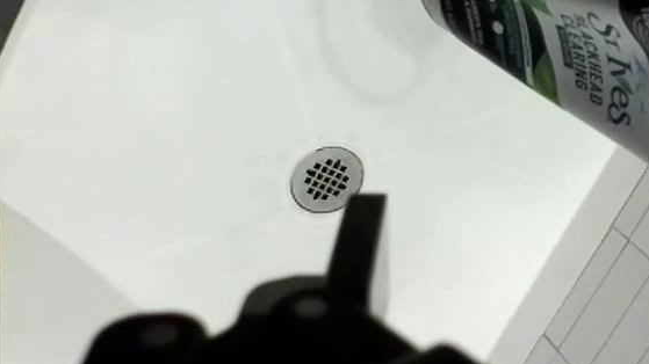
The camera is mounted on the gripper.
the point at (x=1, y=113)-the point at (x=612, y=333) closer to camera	The point at (x=1, y=113)
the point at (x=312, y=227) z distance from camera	139 centimetres
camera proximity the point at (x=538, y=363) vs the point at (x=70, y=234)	The point at (x=70, y=234)
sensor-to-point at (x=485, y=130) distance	142 centimetres
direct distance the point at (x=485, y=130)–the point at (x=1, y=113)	73 centimetres
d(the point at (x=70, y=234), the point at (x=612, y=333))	86 centimetres
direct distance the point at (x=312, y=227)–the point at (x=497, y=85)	38 centimetres
